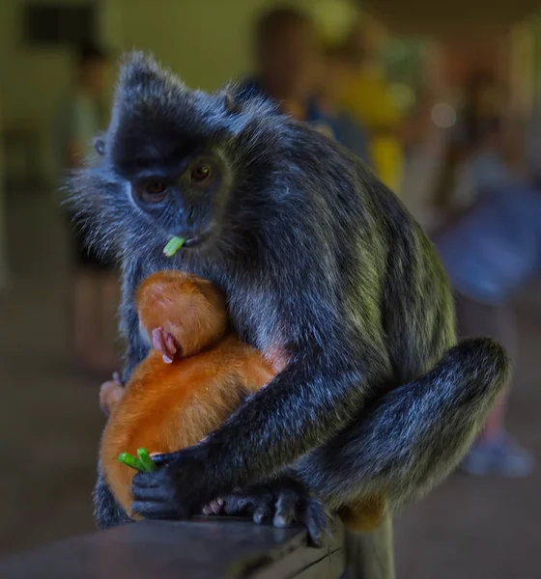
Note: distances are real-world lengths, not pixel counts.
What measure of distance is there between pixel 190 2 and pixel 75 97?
8.53 meters

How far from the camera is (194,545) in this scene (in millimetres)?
1227

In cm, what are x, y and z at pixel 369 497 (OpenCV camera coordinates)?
(19, 40, 181)

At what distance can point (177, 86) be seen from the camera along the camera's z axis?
169cm

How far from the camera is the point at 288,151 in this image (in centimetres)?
183

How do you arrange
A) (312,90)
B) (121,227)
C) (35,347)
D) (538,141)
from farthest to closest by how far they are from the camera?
(538,141), (35,347), (312,90), (121,227)

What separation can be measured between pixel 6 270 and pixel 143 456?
996 centimetres

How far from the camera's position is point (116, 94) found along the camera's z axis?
5.46 ft

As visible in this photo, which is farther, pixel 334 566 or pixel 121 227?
pixel 121 227

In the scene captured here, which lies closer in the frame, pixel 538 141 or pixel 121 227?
pixel 121 227

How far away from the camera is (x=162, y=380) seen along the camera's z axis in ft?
5.26

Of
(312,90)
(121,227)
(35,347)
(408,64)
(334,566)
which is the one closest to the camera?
(334,566)

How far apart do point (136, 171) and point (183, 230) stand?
0.46 ft

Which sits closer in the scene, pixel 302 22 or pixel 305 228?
pixel 305 228

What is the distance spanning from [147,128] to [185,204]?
18 cm

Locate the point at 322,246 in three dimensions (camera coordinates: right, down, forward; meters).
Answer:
(0.10, -0.08, 1.76)

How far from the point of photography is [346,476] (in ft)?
5.70

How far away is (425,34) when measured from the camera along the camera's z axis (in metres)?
12.3

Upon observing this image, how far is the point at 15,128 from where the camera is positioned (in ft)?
52.4

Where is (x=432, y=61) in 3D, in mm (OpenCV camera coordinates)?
(2300, -3247, 13258)

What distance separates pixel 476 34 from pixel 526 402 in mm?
7024

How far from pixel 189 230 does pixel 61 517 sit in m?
2.91

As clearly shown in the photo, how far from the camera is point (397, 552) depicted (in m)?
4.07
